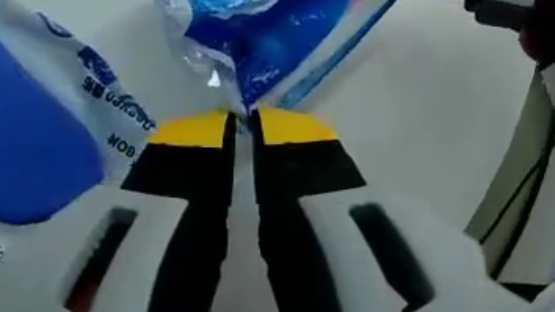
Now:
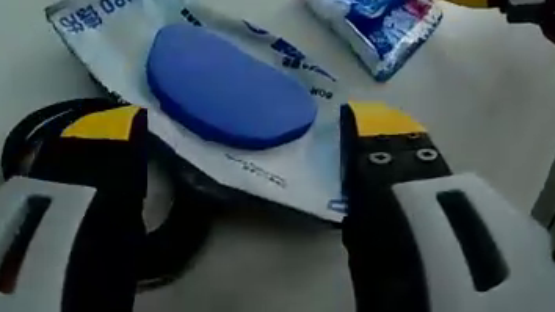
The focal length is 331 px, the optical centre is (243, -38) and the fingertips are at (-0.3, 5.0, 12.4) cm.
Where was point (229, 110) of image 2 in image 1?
out of view
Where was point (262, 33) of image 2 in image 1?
[65, 36]
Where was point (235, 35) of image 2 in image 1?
[33, 38]
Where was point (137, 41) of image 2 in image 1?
out of view
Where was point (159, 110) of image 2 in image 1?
out of view
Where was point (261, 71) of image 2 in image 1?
[40, 105]
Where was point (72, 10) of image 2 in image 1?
out of view
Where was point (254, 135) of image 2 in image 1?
[7, 208]
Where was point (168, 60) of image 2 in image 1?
out of view
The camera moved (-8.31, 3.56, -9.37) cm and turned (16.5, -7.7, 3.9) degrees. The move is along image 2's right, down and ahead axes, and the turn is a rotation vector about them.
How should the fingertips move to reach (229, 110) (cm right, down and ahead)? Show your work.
In image 1: out of view, so can't triangulate
Estimated depth ≈ 16.2 cm
Right of the camera ≈ -0.7 cm
Down from the camera ≈ 7.8 cm
Offset = (right, down, depth) − fingertips = (-0.7, 7.8, 16.2) − (-0.3, 5.0, 12.4) = (-0.4, 2.8, 3.8) cm
Is that point where the fingertips would close? no
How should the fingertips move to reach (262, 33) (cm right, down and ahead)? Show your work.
In image 1: (65, 36)
Lens distortion: too large to triangulate
Estimated depth ≈ 24.0 cm
Right of the camera ≈ 1.4 cm
Down from the camera ≈ 5.3 cm
Offset = (right, down, depth) − fingertips = (1.4, 5.3, 24.0) − (-0.3, 5.0, 12.4) = (1.7, 0.3, 11.6) cm
Is that point where the fingertips would close? no
